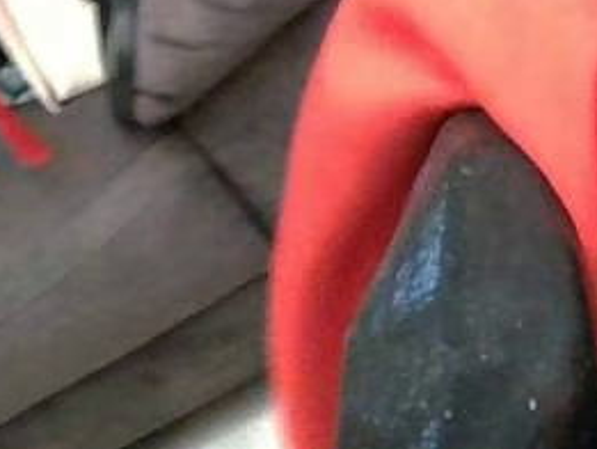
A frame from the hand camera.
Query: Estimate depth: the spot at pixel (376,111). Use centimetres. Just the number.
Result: 8
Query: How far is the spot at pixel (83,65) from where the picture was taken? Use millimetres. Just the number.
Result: 1029
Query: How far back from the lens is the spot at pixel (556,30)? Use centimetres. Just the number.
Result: 7
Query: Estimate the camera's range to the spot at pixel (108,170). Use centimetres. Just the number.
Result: 95
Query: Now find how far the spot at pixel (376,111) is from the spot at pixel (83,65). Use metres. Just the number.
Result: 0.99
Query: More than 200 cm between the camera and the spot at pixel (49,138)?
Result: no
